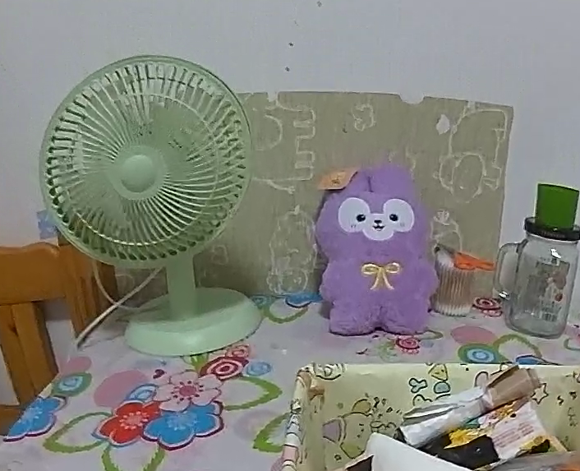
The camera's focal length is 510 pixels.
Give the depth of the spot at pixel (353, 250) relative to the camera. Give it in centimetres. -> 58.7 centimetres
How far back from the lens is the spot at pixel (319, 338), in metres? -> 0.575 metres
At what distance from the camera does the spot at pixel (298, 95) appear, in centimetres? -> 66.3 centimetres
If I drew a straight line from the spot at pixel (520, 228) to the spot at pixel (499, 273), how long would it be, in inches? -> 3.4 inches
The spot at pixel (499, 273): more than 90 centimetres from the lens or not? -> no
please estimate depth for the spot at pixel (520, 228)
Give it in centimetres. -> 67.7 centimetres
